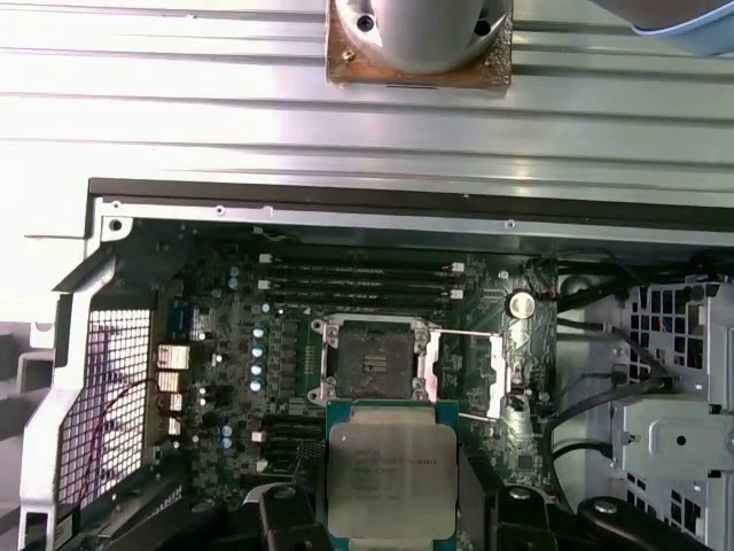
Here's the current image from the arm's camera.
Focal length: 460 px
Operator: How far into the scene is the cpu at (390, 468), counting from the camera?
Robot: Approx. 0.150 m
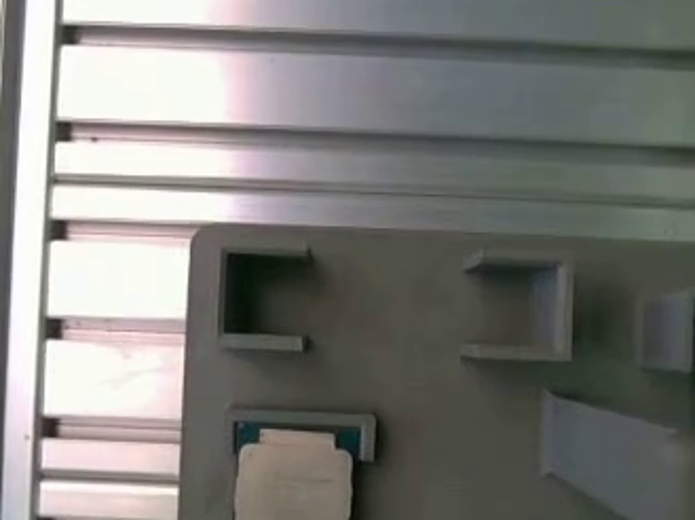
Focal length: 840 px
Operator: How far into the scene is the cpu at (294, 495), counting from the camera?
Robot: Approx. 0.310 m
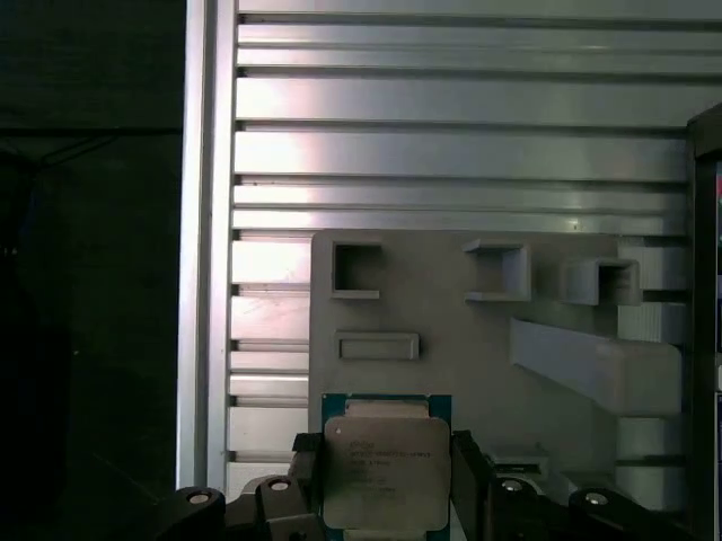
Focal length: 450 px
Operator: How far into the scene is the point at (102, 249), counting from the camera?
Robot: Approx. 1.181 m
